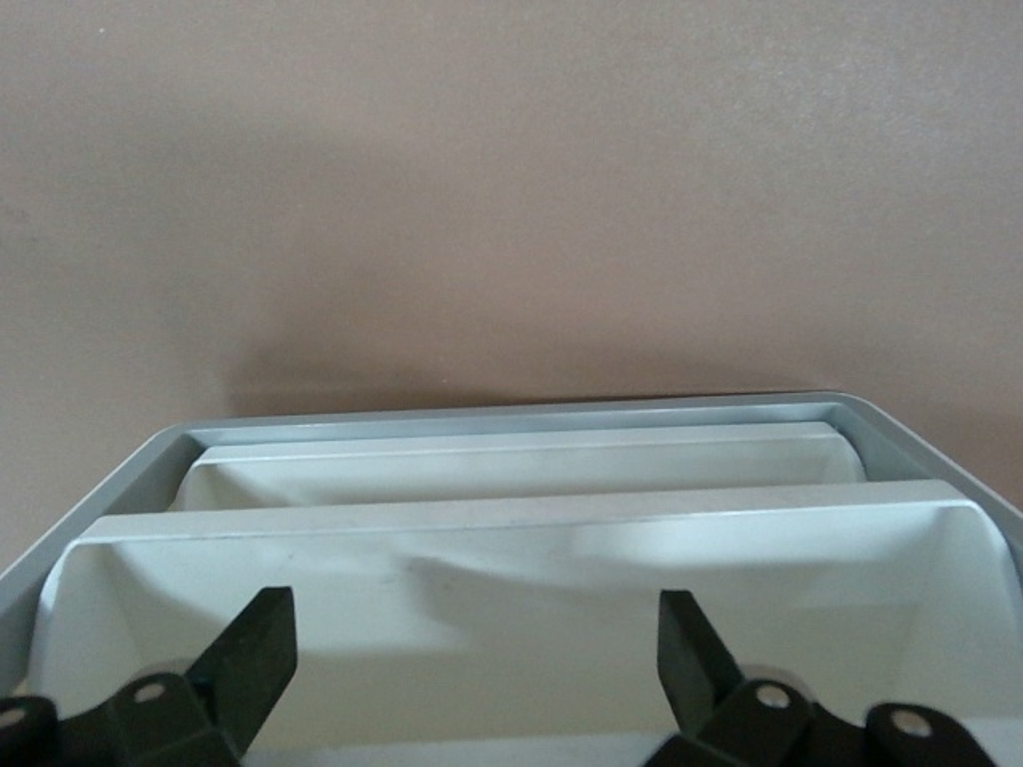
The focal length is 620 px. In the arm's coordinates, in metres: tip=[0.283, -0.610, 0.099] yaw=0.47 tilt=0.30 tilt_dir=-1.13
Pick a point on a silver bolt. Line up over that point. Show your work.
Silver bolt: at (911, 723)
Going straight down, the gripper lands at: (480, 591)
Offset right in the image ≈ 0.073 m
Offset up in the image ≈ 0.035 m (measured parallel to the ground, though from here the point appears below the landing spot)
Image right, in the arm's axes = (cos(yaw), sin(yaw)) = (cos(0.47), sin(0.47)) = (0.892, 0.453)
Image up, in the arm's axes = (-sin(yaw), cos(yaw)) = (-0.453, 0.892)
Move = offset right × image right + offset up × image up = 0.073 × (0.892, 0.453) + 0.035 × (-0.453, 0.892) = (0.049, 0.064) m
New position = tip + move = (0.283, -0.610) + (0.049, 0.064) = (0.332, -0.546) m
Length of the move = √(0.049² + 0.064²) = 0.081 m
Lined up before the move (within 0.02 m)? 0.081 ≥ 0.02, so no
